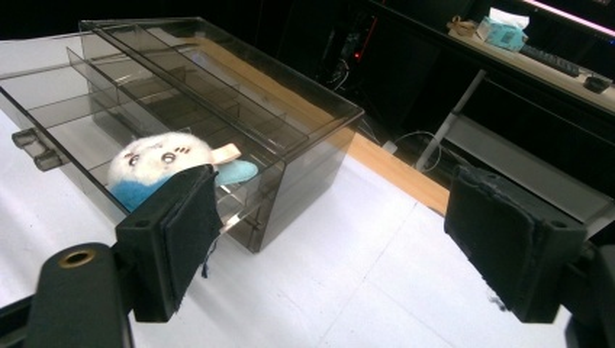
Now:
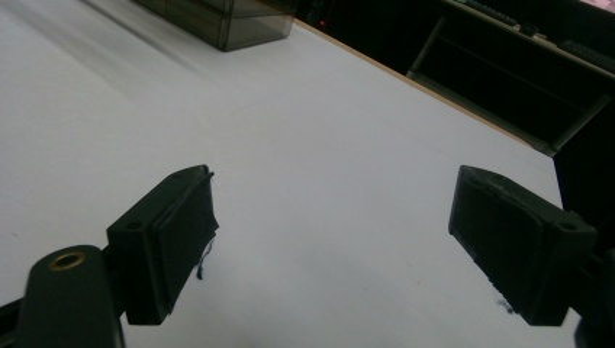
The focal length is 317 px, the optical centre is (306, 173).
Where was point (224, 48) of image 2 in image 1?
[256, 251]
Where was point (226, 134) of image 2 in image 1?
out of view
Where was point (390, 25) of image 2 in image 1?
[431, 65]
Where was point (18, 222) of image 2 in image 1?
out of view
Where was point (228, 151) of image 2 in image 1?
out of view
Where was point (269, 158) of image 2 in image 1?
out of view
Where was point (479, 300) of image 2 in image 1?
out of view
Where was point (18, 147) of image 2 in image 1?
out of view
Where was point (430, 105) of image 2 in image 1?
hidden
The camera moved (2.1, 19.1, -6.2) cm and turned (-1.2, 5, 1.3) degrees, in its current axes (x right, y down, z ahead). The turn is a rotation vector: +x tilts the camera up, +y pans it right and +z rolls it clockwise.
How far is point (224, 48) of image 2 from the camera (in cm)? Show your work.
In image 1: (256, 251)
Lens distortion: small
Corrected for the turn = (256, 251) rotated by (1.2, -5, -1.3) degrees = (229, 247)
Disparity in y = 247 − 48 = 199 px
Pixels from centre = 247 − 173 = 74 px
Depth = (focal length × move down − pixels from centre × move ahead) ÷ disparity = (317 × 19.1 − 74 × (-6.2)) ÷ 199 = (6054.7 − (-458.8)) ÷ 199 = 6513.5 ÷ 199 = 32.7 cm
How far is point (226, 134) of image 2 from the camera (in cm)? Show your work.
In image 1: out of view, so can't triangulate
Depth ≈ 22.7 cm
